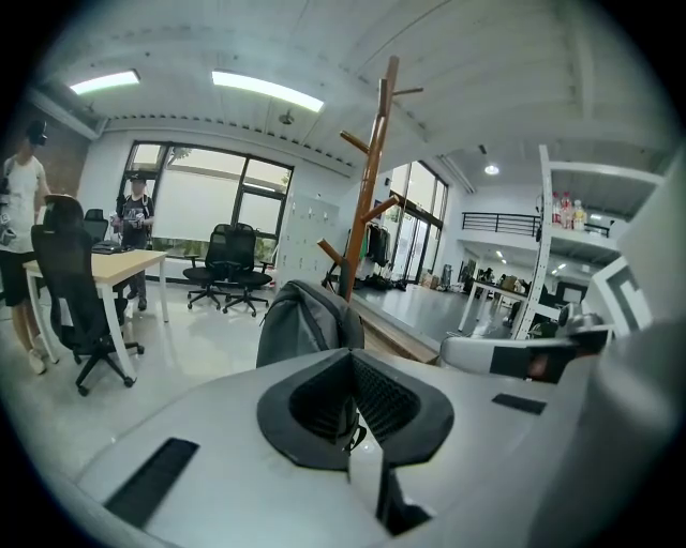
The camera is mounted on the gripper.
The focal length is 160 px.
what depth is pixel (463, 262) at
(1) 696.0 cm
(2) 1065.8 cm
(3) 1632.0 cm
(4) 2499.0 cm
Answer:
(1) 696.0 cm
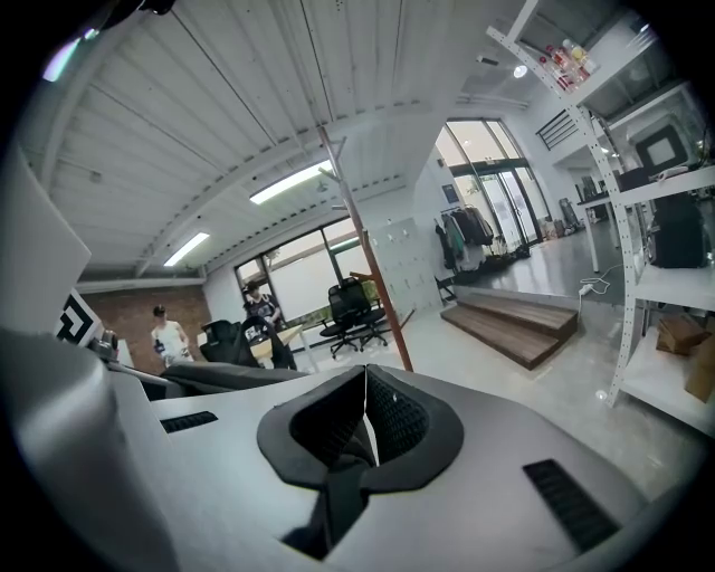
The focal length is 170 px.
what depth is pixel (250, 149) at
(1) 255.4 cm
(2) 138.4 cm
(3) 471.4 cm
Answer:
(2) 138.4 cm
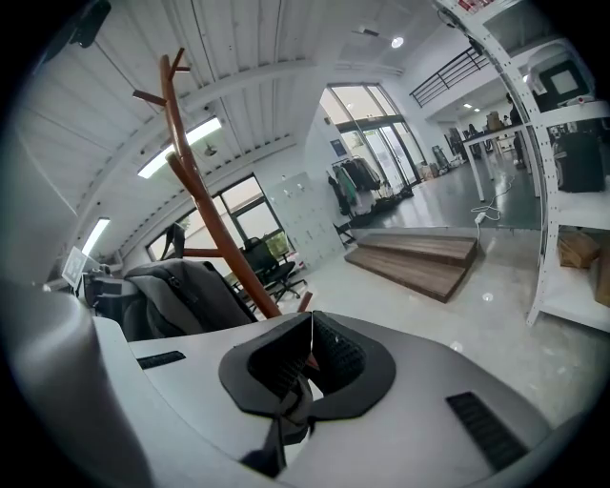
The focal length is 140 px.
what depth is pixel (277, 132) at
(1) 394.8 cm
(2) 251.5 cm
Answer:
(2) 251.5 cm
